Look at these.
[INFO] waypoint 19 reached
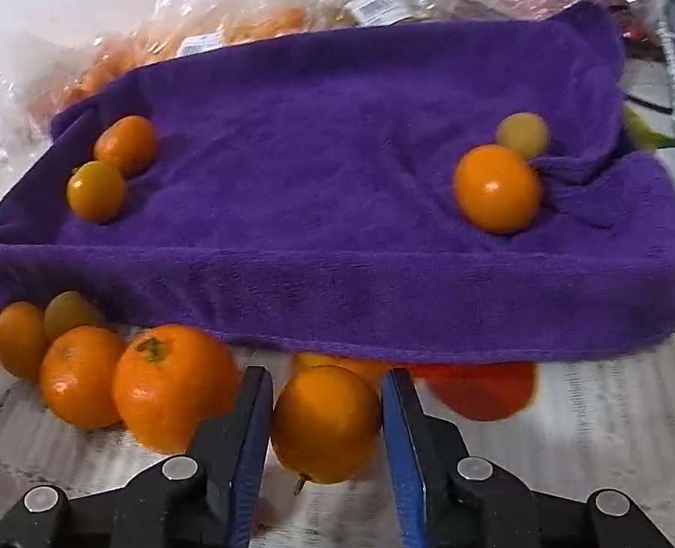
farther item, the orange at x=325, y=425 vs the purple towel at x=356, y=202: The purple towel.
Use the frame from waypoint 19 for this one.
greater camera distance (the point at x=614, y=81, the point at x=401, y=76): The point at x=401, y=76.
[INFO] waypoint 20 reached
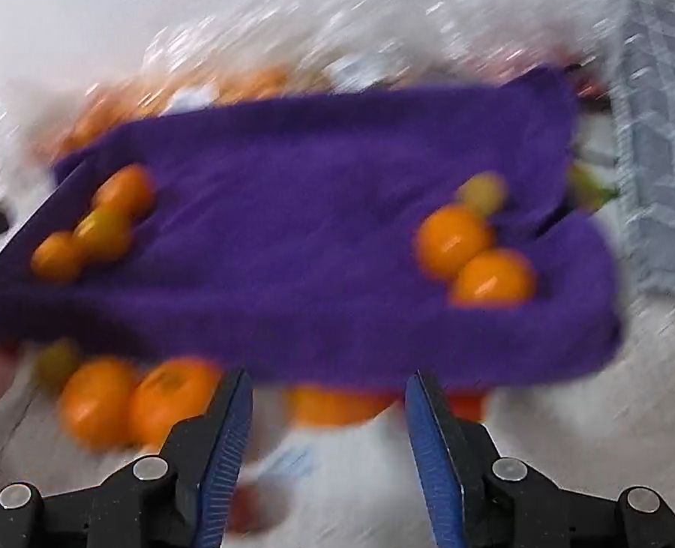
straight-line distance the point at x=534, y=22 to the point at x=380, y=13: 0.131 m.
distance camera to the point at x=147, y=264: 0.259 m.
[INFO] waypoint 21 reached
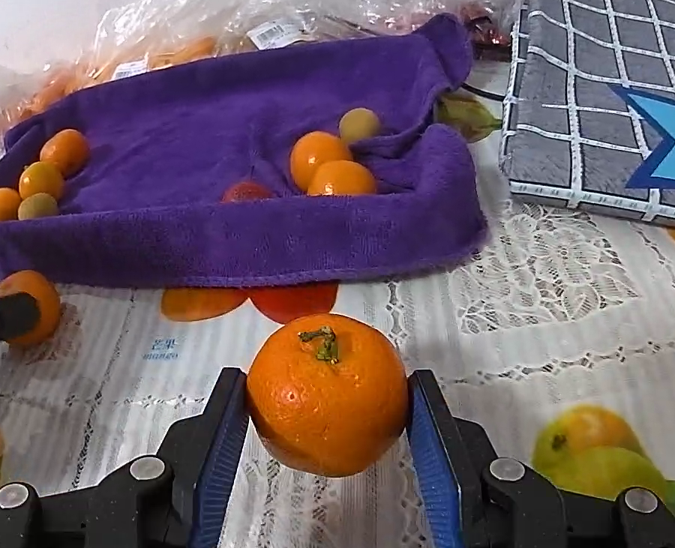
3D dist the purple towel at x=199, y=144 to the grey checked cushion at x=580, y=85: 0.258 m.
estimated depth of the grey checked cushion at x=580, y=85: 0.250 m.
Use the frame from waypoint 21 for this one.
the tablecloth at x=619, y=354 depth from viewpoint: 0.146 m.
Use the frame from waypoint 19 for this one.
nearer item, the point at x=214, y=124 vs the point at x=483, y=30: The point at x=483, y=30.
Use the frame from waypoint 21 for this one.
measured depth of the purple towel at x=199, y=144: 0.298 m.
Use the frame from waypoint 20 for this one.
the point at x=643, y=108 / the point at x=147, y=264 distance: 0.322 m.
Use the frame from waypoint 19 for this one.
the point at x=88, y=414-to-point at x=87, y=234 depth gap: 0.095 m.
